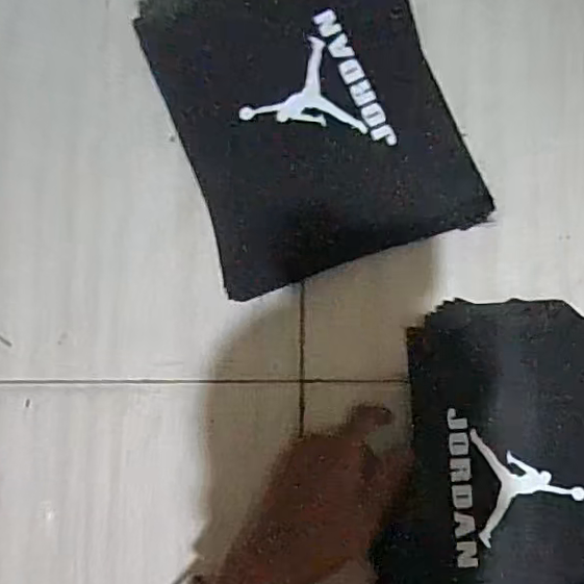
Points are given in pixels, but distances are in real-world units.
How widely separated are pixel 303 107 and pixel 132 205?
6.25 inches

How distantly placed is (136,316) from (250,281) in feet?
0.327

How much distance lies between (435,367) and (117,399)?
0.255 meters

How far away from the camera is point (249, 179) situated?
489 millimetres

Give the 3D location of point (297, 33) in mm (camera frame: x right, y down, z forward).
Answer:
(6, -197, 495)

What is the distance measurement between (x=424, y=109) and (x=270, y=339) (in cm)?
21.4

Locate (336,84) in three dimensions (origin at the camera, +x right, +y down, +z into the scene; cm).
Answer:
(3.6, -15.7, 48.6)

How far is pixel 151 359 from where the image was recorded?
50.6cm

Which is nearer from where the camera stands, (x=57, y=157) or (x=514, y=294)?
(x=514, y=294)

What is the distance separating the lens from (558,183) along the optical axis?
19.18 inches

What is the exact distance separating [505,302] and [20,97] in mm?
433

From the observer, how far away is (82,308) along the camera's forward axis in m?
0.519

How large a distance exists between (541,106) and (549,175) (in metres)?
0.057

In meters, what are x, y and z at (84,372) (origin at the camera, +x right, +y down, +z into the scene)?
(-0.166, 0.067, 0.510)

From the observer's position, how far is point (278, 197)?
489 mm

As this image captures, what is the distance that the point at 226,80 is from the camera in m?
0.493

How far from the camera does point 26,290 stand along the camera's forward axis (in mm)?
529

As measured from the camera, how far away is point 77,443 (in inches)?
19.65

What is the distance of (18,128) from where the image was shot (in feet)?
1.807

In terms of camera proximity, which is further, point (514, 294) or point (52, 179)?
point (52, 179)
